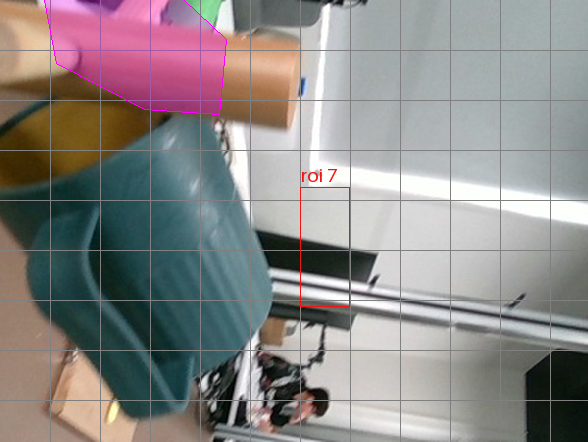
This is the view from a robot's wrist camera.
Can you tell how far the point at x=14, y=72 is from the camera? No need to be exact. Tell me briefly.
155 mm or so.
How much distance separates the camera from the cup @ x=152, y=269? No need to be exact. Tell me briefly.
177 mm.
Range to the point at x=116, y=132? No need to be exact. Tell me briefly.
Close to 204 mm.
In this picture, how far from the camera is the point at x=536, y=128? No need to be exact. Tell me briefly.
Looks like 2932 mm.
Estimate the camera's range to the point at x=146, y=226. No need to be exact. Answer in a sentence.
The point at x=146, y=226 sits about 171 mm away.
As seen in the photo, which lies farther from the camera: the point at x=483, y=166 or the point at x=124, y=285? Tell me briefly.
Farther: the point at x=483, y=166
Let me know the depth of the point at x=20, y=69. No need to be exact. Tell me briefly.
Maybe 154 mm.
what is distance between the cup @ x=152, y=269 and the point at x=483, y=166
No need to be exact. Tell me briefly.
Roughly 3250 mm in a straight line.
